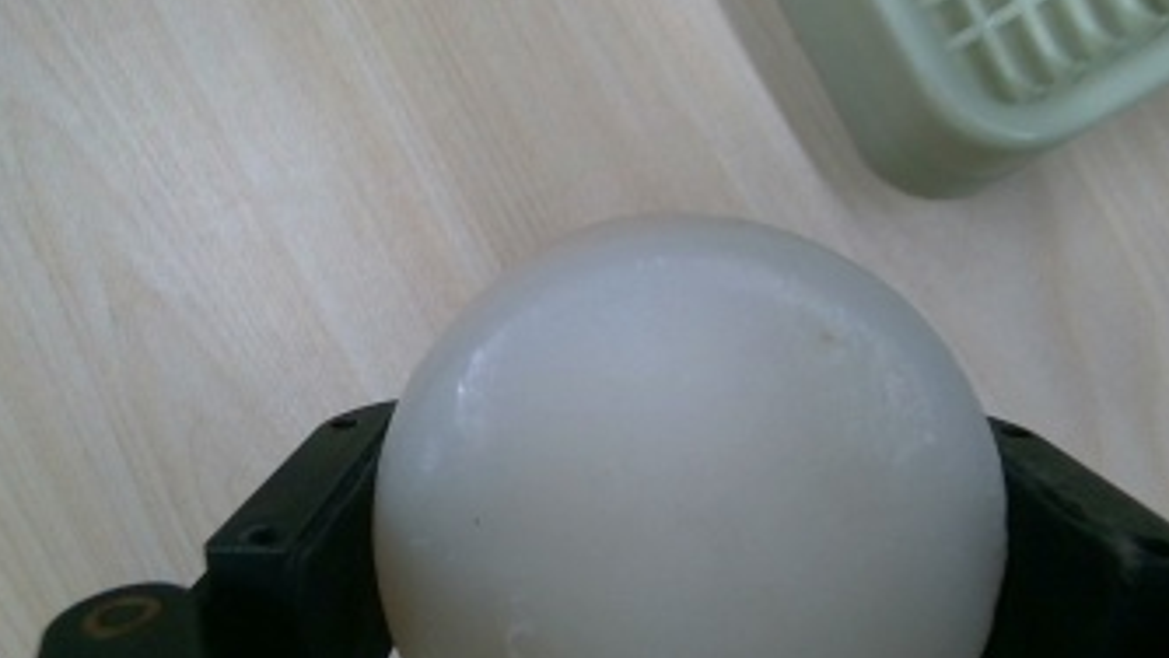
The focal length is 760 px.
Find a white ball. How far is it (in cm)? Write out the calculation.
Location: (691, 488)
Edges: (376, 514), (1002, 514)
Apparent span = 1002 − 376 = 626 px
Real span ≈ 6.4 cm
Distance = focal length × real span / apparent span = 760 × 6.4 / 626 = 7.8 cm
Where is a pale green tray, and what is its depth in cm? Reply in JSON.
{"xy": [932, 85], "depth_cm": 13.1}
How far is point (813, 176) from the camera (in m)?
0.165
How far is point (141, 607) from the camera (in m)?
0.065
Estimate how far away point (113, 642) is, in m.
0.061
